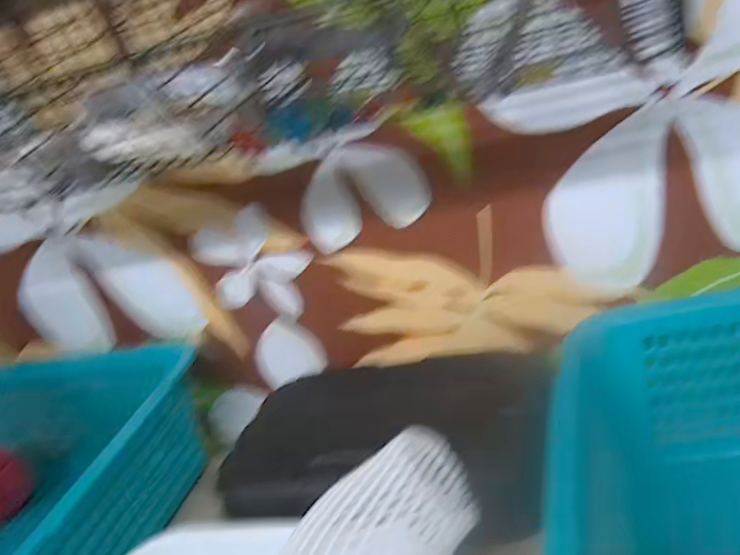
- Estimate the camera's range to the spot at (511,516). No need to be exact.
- It's roughly 0.40 meters from the lens.
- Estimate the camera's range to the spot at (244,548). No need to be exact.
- It's roughly 0.43 meters from the lens.
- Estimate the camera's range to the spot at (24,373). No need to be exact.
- It's roughly 0.69 meters from the lens.
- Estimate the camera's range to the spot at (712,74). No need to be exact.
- It's roughly 0.39 meters from the lens.
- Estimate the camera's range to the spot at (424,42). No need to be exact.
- It's roughly 0.44 meters from the lens.
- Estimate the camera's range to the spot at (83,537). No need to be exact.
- It's roughly 0.49 meters from the lens.
